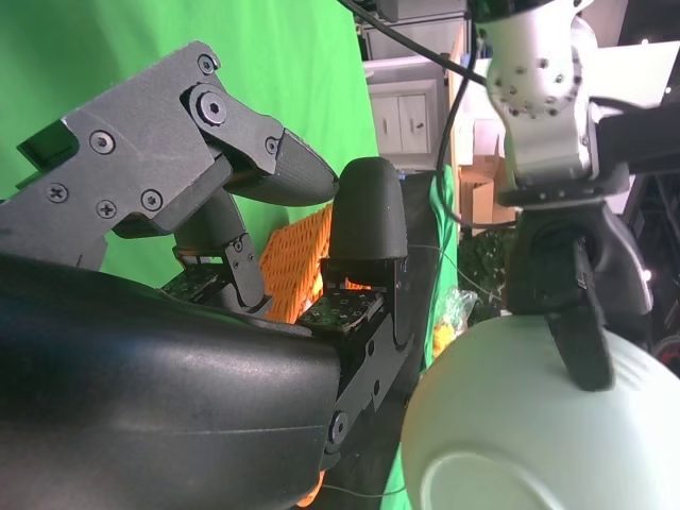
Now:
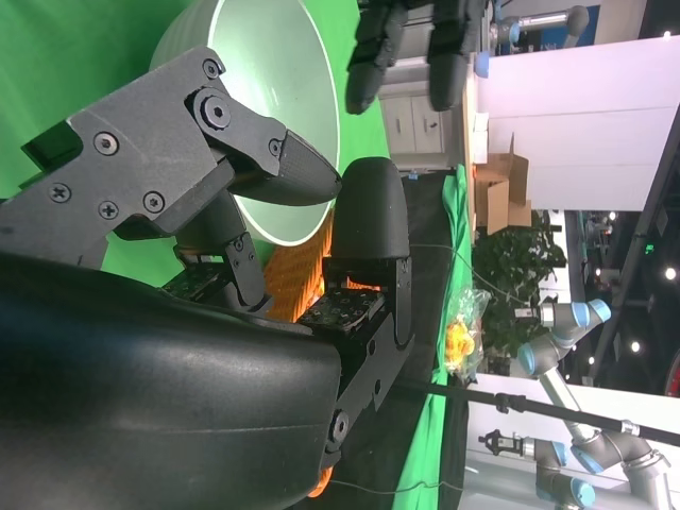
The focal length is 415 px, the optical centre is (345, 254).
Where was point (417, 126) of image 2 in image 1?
[403, 127]
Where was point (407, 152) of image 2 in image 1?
[394, 152]
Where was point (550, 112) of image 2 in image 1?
hidden
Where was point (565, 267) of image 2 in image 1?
hidden
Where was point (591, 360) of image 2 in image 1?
hidden
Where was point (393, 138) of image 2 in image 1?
[380, 138]
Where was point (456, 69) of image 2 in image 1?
moved
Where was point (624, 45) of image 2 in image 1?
[603, 51]
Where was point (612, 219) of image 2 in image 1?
hidden
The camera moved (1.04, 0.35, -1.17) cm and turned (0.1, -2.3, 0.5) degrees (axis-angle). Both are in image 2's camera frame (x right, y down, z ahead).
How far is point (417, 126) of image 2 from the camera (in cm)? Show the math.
In image 1: (403, 127)
Lens distortion: small
Without the rotation = (403, 127) rotated by (-0.1, 2.3, -0.5) degrees = (419, 126)
Parallax in x = 419 - 417 = 2 px, too small to triangulate
Depth ≈ 243.6 cm
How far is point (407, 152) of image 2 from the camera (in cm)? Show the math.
In image 1: (394, 152)
Lens distortion: small
Without the rotation = (394, 152) rotated by (-0.1, 2.3, -0.5) degrees = (410, 152)
Parallax in x = 410 - 407 = 3 px, too small to triangulate
Depth ≈ 253.6 cm
